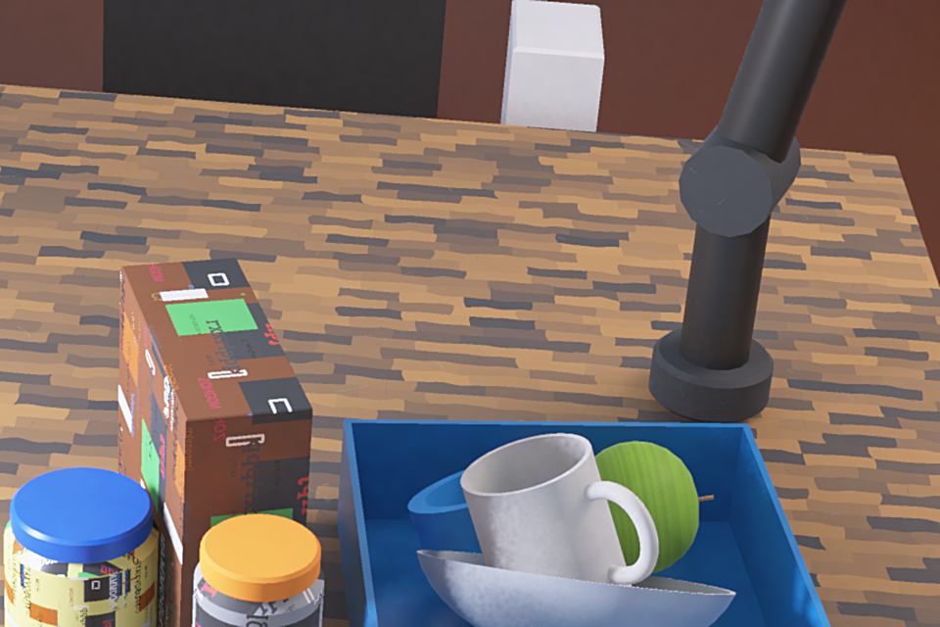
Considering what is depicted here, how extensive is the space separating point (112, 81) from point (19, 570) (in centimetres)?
210.7

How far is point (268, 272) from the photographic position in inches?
72.88

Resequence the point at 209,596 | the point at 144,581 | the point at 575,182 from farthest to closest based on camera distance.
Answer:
the point at 575,182 > the point at 144,581 > the point at 209,596

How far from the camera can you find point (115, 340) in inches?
68.54

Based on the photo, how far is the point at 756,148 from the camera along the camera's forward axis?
5.311ft

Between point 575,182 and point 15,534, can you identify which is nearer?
point 15,534

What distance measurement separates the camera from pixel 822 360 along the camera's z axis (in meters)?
1.801

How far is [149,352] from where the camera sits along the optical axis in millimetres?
1342

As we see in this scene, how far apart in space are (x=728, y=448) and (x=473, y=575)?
277 millimetres

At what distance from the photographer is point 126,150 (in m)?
2.022

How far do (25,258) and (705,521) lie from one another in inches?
22.74

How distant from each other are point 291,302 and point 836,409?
1.341 ft

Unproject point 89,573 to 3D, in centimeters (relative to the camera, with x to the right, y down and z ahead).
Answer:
(-20.3, 13.9, 129.8)

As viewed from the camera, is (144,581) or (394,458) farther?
(394,458)

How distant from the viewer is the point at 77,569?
1298mm

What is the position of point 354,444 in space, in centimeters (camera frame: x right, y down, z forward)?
(-7.2, 8.2, 153.0)

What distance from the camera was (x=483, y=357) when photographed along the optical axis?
1763mm
